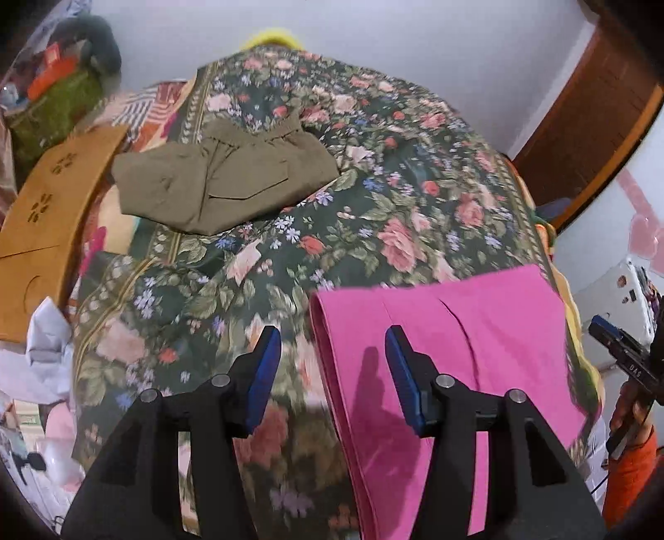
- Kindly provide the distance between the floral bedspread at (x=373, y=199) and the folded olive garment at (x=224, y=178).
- Approx. 221mm.
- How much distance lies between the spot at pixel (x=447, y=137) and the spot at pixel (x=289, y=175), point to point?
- Approx. 330mm.
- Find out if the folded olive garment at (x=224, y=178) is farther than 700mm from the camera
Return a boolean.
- False
